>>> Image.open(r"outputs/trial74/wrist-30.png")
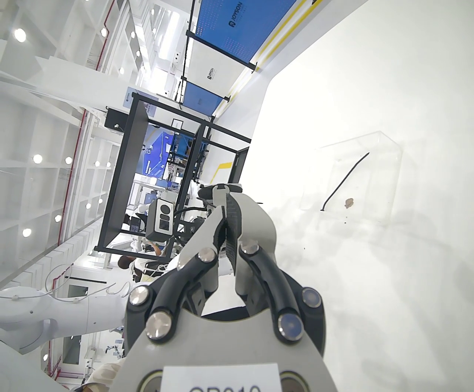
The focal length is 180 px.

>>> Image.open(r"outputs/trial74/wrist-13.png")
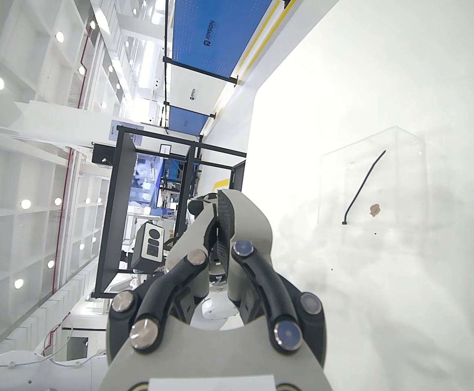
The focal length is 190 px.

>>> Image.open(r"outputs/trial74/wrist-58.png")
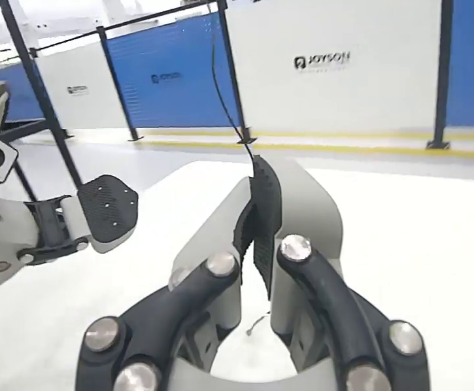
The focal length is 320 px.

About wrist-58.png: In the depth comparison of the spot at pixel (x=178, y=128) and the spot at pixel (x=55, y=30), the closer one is the spot at pixel (x=178, y=128).
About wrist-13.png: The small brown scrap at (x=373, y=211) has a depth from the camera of 228 mm.
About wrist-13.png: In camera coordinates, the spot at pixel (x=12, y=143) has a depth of 2658 mm.
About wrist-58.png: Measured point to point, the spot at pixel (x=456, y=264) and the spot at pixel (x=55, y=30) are 5829 mm apart.
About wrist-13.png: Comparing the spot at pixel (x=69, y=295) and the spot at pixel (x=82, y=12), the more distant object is the spot at pixel (x=69, y=295).
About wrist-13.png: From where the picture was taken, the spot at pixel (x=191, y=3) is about 1741 mm away.
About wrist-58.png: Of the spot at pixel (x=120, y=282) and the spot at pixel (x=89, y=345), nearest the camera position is the spot at pixel (x=89, y=345).
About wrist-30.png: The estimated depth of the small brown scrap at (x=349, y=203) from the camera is 230 mm.
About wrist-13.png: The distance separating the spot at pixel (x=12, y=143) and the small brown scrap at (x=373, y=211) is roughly 4566 mm.
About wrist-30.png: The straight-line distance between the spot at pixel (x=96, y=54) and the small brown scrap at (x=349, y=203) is 5506 mm.
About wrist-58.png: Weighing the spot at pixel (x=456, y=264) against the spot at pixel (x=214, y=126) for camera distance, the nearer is the spot at pixel (x=456, y=264).
